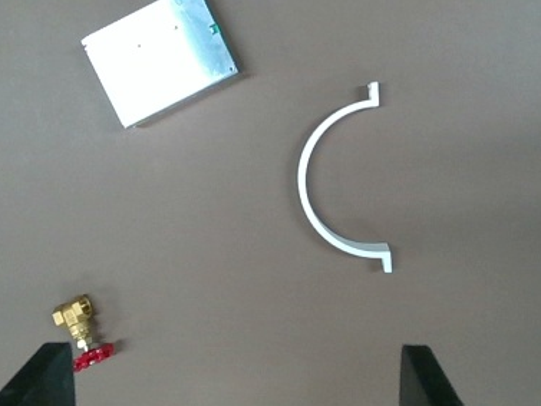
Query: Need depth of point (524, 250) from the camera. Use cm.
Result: Looks like 60.9 cm.
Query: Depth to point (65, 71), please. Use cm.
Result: The camera is 59.2 cm from point (65, 71).
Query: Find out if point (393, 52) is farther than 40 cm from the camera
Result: Yes
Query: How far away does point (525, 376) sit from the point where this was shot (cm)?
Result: Close to 63.2 cm.
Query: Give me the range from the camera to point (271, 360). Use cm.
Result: Close to 63.7 cm.
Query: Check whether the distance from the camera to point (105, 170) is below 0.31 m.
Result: No
